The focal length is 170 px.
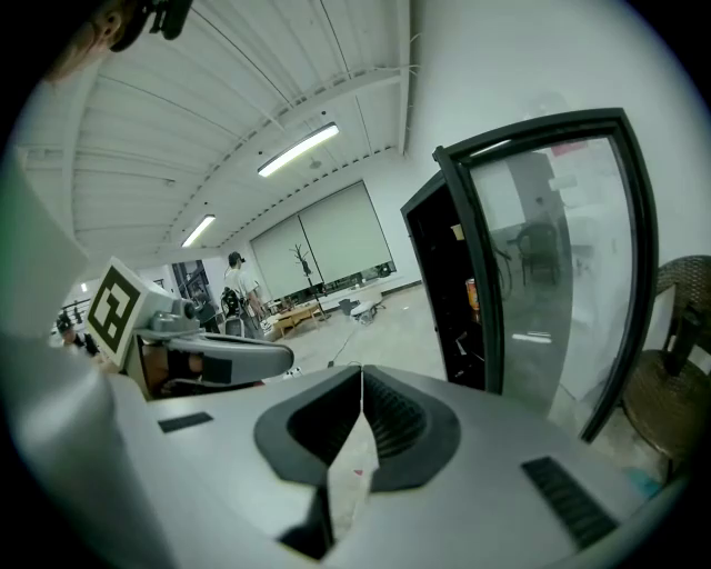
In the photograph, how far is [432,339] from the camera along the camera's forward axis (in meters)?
1.45

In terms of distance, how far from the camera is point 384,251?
11.160 ft

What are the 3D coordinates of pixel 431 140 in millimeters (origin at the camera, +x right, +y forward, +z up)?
(852, 1586, 1741)

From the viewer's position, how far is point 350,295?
338.9 cm

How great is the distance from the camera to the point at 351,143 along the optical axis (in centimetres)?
239.9

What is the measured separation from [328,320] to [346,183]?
2834 mm

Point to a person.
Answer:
(236, 285)

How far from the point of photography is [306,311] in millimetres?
2948

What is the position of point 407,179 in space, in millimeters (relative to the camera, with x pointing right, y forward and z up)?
(893, 2915, 2040)

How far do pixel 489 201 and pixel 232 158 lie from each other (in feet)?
9.22

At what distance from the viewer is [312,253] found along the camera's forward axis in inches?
147.87

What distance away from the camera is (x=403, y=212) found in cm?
57.1

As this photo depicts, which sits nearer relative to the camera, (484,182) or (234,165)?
(484,182)

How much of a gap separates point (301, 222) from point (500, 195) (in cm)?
399.8

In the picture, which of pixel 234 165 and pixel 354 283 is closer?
pixel 234 165

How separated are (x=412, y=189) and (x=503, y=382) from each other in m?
3.42

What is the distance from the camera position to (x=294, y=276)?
392.5 cm

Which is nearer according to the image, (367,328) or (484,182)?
(484,182)
